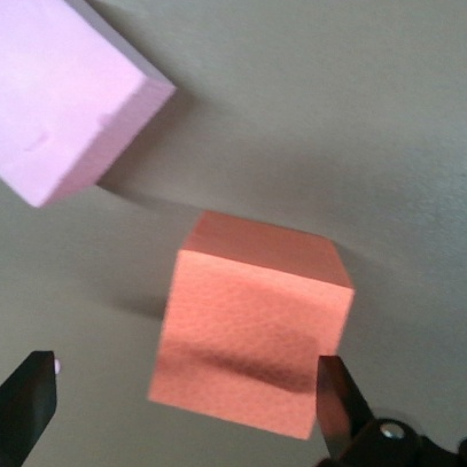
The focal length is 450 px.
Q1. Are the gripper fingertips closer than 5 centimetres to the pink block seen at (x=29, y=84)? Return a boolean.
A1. false

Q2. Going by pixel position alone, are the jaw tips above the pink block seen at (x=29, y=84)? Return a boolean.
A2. false

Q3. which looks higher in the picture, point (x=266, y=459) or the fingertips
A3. the fingertips

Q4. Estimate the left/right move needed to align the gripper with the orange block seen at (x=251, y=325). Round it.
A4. right: 2 centimetres

